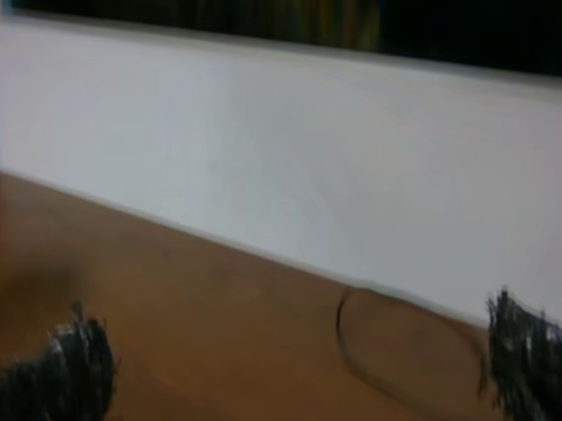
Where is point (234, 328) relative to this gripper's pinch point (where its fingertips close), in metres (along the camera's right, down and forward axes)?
(-0.062, 0.119, 0.403)

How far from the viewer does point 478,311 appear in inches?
23.66

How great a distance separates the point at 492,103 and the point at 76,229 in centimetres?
71.7

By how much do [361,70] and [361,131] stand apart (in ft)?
0.303

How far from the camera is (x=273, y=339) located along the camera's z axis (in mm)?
485

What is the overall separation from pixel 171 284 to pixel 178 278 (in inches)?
0.71

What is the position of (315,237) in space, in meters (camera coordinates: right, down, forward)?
(0.062, 0.049, 0.679)

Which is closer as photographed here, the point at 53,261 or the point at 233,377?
the point at 233,377

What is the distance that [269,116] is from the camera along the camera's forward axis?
656 mm

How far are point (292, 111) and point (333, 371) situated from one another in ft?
1.334

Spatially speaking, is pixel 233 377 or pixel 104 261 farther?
pixel 104 261

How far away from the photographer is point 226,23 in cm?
69.2

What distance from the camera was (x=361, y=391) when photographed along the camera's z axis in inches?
16.63

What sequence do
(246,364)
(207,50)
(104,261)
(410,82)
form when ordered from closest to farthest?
(246,364) < (410,82) < (104,261) < (207,50)

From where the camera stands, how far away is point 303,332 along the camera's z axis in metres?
0.504

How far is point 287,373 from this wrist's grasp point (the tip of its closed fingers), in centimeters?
37.2

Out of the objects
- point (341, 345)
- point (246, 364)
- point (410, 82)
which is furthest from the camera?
point (410, 82)

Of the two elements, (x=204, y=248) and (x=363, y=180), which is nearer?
(x=363, y=180)

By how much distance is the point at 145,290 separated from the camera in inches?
21.66

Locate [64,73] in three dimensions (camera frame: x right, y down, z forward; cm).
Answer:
(-45.8, -29.2, 80.9)

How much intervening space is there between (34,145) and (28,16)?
0.279 meters

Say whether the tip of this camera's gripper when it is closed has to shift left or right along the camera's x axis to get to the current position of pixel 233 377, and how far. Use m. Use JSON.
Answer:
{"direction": "left", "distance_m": 0.054}

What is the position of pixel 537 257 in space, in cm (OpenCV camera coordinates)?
(37.9, 7.0, 54.8)

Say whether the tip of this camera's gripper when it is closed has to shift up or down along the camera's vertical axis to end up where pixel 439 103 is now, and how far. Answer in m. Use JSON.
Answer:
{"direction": "up", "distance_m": 0.191}

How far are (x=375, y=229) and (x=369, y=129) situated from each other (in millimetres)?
166

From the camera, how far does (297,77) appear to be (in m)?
0.621

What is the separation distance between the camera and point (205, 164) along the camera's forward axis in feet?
2.395
